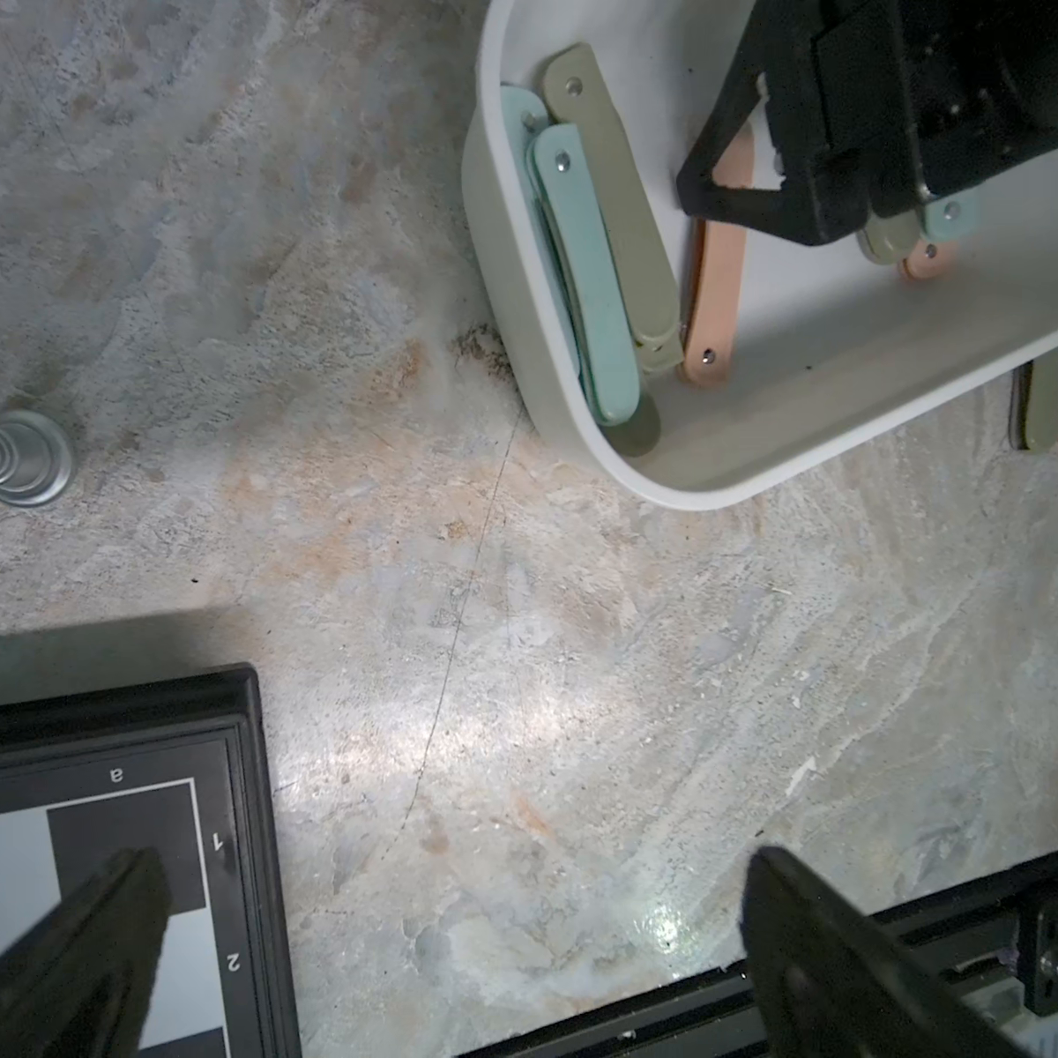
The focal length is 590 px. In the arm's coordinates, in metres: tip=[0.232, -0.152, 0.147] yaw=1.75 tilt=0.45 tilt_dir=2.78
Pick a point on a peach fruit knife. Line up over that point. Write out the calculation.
Peach fruit knife: pixel (716, 301)
Spot straight below the gripper: (361, 645)
Offset right in the picture ≈ 0.140 m
Offset up in the picture ≈ 0.125 m
Picture right, in the arm's axes = (cos(yaw), sin(yaw)) = (cos(1.75), sin(1.75)) = (-0.178, 0.984)
Picture up, in the arm's axes = (-sin(yaw), cos(yaw)) = (-0.984, -0.178)
Move = offset right × picture right + offset up × picture up = 0.140 × (-0.178, 0.984) + 0.125 × (-0.984, -0.178) = (-0.148, 0.116) m
Goal = tip + move = (0.232, -0.152) + (-0.148, 0.116) = (0.084, -0.036) m
Distance to move = √((-0.148)² + 0.116²) = 0.188 m
Lined up already (within 0.02 m)? 0.188 ≥ 0.02, so no
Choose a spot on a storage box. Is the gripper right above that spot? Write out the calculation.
Storage box: pixel (802, 455)
Spot straight below the gripper: (361, 645)
Offset right in the picture ≈ 0.136 m
Offset up in the picture ≈ 0.067 m
Picture right, in the arm's axes = (cos(yaw), sin(yaw)) = (cos(1.75), sin(1.75)) = (-0.178, 0.984)
Picture up, in the arm's axes = (-sin(yaw), cos(yaw)) = (-0.984, -0.178)
Move = offset right × picture right + offset up × picture up = 0.136 × (-0.178, 0.984) + 0.067 × (-0.984, -0.178) = (-0.090, 0.122) m
Goal = tip + move = (0.232, -0.152) + (-0.090, 0.122) = (0.142, -0.030) m
Distance to move = √((-0.090)² + 0.122²) = 0.152 m
Lined up (within 0.02 m)? 0.152 ≥ 0.02, so no
